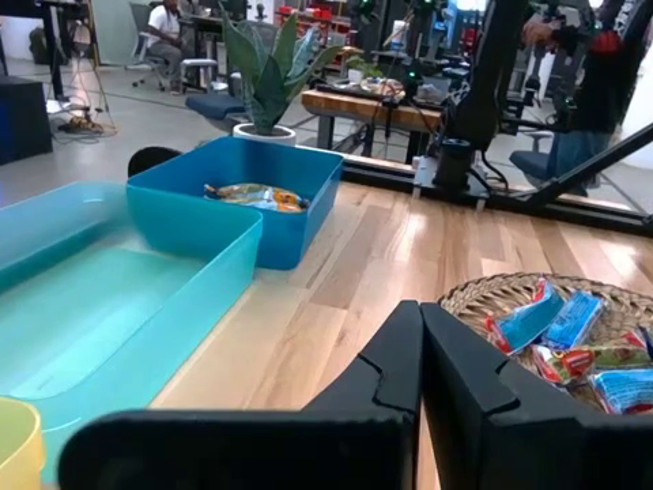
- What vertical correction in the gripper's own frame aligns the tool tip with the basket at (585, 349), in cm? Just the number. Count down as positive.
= 14.5
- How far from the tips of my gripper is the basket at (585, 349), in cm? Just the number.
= 30.1
